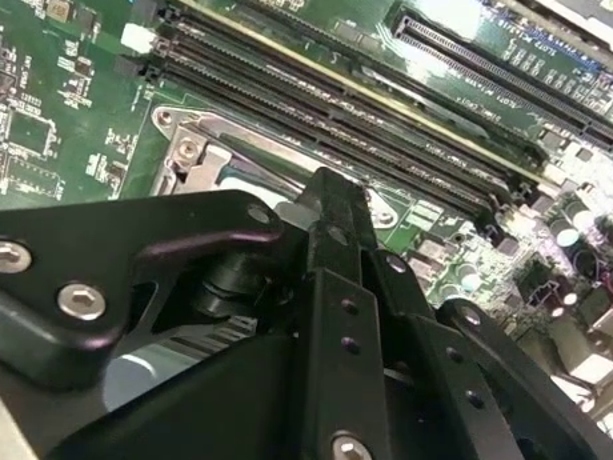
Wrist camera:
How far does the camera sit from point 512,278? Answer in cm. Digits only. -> 23.2
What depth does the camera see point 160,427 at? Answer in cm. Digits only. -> 6.3
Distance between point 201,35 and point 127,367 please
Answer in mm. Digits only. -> 159
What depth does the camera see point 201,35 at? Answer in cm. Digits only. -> 17.5
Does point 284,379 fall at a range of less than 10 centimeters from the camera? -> yes
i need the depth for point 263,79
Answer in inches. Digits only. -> 7.2
